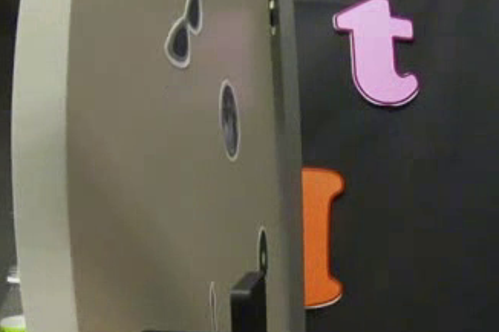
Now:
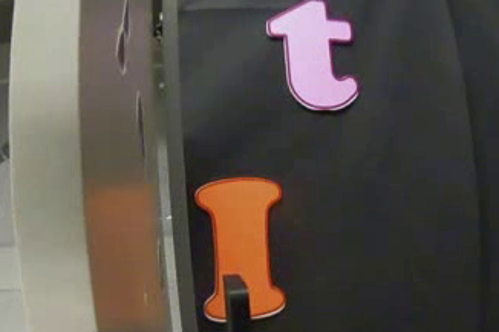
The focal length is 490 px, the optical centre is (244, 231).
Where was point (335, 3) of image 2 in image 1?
[398, 1]
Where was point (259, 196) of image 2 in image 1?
[323, 187]
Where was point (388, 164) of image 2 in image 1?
[445, 161]
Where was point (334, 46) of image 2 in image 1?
[397, 43]
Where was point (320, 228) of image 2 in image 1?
[379, 221]
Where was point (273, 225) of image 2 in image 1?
[334, 216]
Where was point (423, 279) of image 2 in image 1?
[473, 274]
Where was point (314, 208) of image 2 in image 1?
[374, 201]
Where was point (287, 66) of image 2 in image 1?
[352, 61]
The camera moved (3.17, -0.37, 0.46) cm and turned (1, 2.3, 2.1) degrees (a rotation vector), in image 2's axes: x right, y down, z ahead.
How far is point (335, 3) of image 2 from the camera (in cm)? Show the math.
Same point in image 1: (398, 1)
Lens distortion: too large to triangulate
Depth ≈ 35.9 cm
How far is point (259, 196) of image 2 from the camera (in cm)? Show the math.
Same point in image 1: (323, 187)
Lens distortion: too large to triangulate
Depth ≈ 35.3 cm
